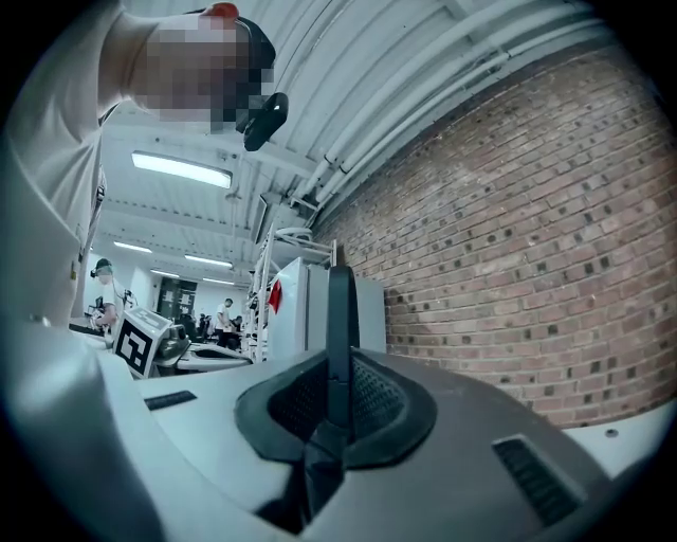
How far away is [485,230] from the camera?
0.570 metres

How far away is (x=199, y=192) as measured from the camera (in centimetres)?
178.6

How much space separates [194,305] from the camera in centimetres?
410.6

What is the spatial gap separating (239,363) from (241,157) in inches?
71.70

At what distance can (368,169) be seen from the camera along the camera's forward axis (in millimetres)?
1371

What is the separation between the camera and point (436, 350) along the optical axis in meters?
0.672

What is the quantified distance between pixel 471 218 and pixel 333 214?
4.837 ft

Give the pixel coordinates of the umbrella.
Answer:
[341, 318]

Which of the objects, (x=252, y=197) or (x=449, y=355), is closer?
(x=449, y=355)

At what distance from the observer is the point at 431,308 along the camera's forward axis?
2.448ft

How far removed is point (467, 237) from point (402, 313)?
53.9cm

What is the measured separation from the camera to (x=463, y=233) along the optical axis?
657 millimetres

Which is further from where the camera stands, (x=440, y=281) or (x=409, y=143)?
(x=409, y=143)

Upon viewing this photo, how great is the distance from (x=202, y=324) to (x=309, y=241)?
5.470 m

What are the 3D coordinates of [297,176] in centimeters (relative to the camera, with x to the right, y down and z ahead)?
(-51.4, -117.1, 178.3)

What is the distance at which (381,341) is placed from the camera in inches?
33.08

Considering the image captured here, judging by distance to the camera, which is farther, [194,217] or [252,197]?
[194,217]

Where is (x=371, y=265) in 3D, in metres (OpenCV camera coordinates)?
(0.244, -0.039, 1.175)
